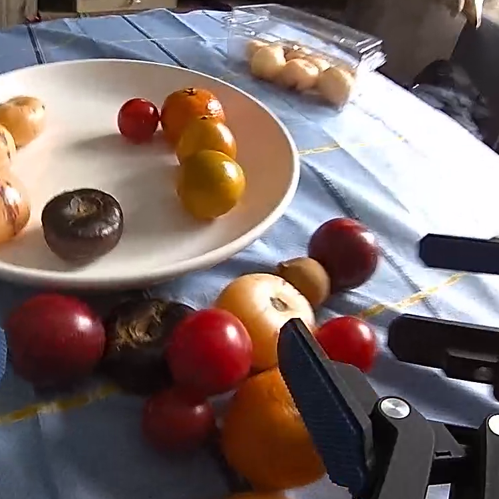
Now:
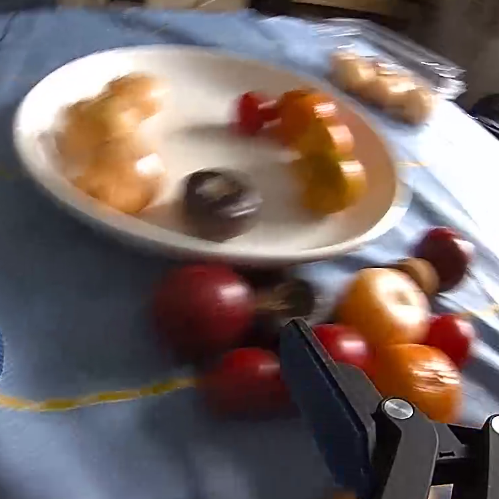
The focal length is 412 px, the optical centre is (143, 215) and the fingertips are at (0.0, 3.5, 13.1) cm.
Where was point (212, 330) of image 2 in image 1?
[61, 360]
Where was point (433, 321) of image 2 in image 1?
[319, 327]
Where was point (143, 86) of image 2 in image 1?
[24, 109]
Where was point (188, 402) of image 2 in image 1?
[47, 427]
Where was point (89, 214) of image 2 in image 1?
out of view
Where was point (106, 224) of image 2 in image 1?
out of view
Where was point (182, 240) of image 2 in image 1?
[41, 268]
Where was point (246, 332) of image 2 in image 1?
[94, 358]
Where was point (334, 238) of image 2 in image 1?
[212, 245]
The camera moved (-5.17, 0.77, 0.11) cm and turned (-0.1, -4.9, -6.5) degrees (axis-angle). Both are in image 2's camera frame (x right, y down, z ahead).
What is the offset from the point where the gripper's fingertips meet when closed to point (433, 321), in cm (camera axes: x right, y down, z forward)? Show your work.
Match in image 1: (319, 327)
Lens distortion: too large to triangulate
Estimated depth: about 15.7 cm
Right of the camera: about 13.9 cm
Down from the camera: about 5.1 cm
Offset = (right, down, depth) - fingertips = (13.9, 5.1, 15.7) - (0.0, 3.5, 13.1) = (13.9, 1.6, 2.6) cm
Between the fingers? no
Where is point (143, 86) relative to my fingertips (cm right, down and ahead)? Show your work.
Match in image 1: (24, 109)
Lens distortion: too large to triangulate
Estimated depth: about 27.7 cm
Right of the camera: about 0.0 cm
Down from the camera: about -9.0 cm
Offset = (right, down, depth) - fingertips = (0.0, -9.0, 27.7) - (0.0, 3.5, 13.1) = (0.0, -12.5, 14.6) cm
Between the fingers? no
